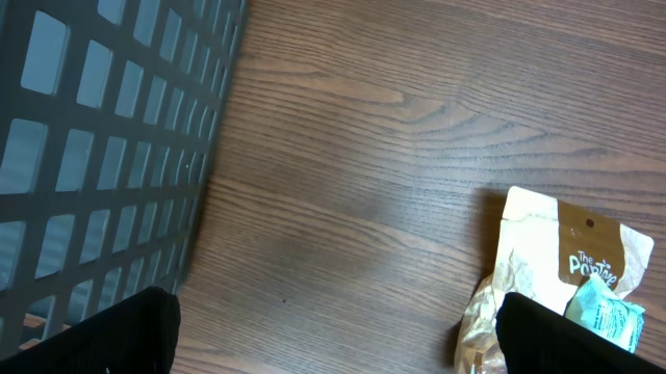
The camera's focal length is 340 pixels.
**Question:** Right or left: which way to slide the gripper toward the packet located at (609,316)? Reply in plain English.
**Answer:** In this image, the packet located at (609,316) sits on the gripper's right.

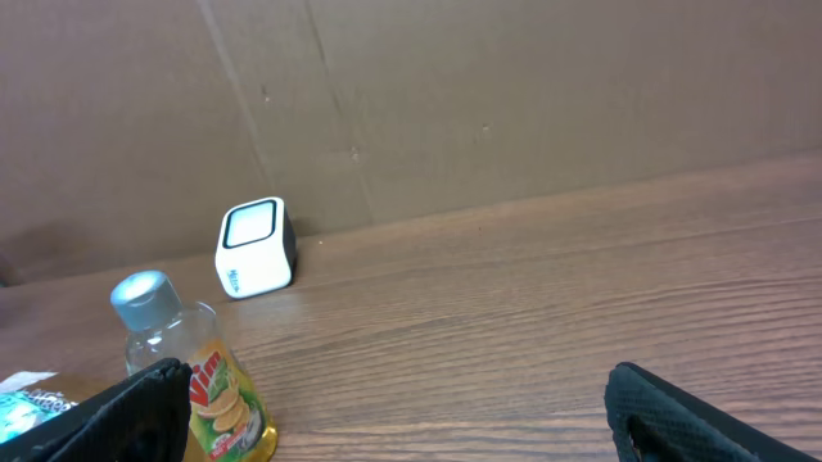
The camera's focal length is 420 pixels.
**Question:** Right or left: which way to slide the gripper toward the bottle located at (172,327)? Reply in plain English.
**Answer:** In this image, the bottle located at (172,327) sits on the gripper's left.

